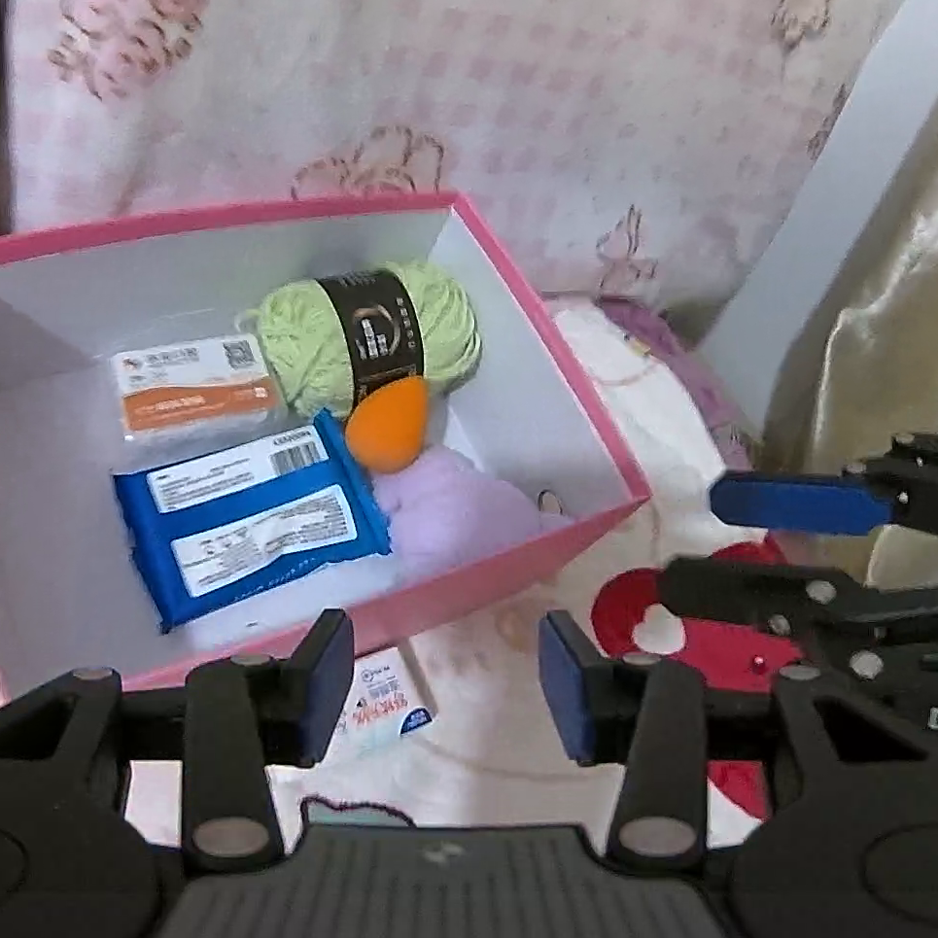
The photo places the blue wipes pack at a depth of 34.2 centimetres.
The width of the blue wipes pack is 7.2 centimetres.
